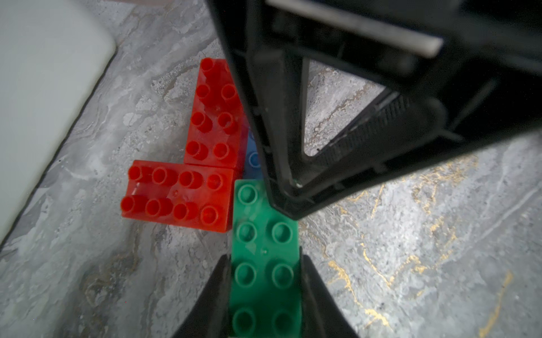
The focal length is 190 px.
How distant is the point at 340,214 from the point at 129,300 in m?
0.159

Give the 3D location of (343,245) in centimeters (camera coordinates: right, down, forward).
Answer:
(5.0, 5.2, 12.3)

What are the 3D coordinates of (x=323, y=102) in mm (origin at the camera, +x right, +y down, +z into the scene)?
(43, -40, 143)

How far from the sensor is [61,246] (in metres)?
0.149

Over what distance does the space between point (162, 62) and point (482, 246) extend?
0.866ft

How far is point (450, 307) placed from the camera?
0.111 metres

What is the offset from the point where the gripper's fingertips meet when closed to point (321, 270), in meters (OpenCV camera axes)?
(0.035, 0.016, 0.027)

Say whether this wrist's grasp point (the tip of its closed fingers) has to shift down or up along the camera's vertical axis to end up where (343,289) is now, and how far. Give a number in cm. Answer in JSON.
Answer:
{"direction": "down", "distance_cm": 2.5}

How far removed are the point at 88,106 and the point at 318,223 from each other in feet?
0.714

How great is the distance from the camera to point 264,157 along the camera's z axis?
7.5 cm

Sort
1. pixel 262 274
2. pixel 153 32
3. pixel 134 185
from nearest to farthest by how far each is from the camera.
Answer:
pixel 262 274 < pixel 134 185 < pixel 153 32

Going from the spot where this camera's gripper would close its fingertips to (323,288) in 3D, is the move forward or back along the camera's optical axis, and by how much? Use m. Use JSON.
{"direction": "back", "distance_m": 0.028}

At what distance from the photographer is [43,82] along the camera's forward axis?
135mm

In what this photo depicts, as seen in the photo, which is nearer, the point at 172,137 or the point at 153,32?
the point at 172,137

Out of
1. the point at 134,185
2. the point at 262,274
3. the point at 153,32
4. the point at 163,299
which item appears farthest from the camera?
the point at 153,32

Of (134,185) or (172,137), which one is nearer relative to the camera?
(134,185)

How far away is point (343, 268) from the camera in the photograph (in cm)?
12.1

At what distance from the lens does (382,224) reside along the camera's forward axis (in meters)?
0.123

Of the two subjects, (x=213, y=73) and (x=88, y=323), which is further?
(x=88, y=323)

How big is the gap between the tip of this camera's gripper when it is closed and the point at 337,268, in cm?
5.4

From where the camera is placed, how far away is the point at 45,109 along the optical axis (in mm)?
142

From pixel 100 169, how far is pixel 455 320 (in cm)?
26.3

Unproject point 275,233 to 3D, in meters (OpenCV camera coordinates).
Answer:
(0.004, 0.031, 0.087)

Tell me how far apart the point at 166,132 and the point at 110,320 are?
0.434ft

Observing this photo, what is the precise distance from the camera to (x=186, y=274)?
5.20 inches

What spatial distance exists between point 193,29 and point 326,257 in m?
0.206

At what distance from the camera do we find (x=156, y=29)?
0.177 m
